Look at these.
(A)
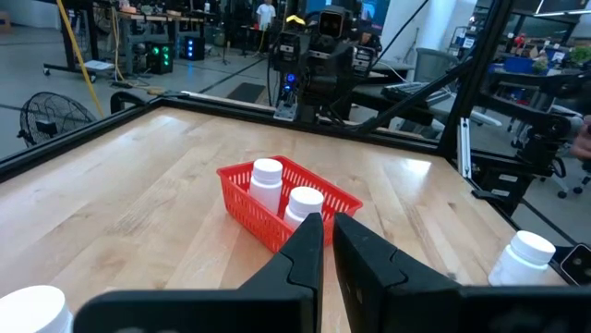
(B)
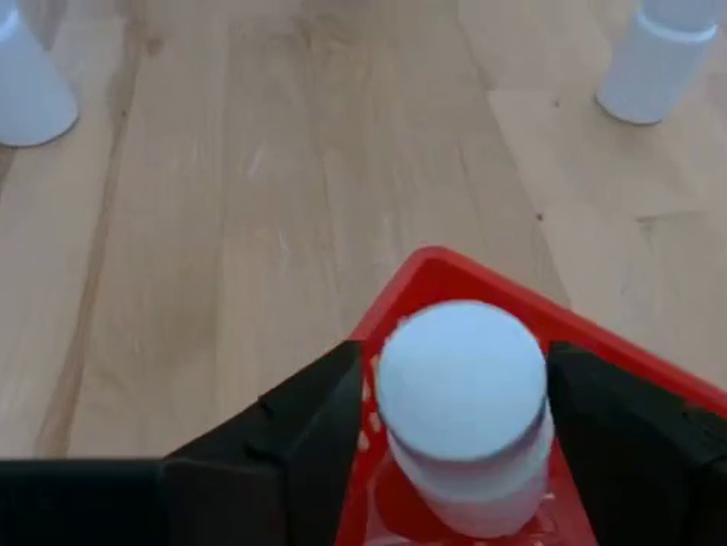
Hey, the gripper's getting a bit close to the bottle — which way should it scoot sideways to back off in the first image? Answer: Left.
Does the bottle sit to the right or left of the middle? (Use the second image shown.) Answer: Right.
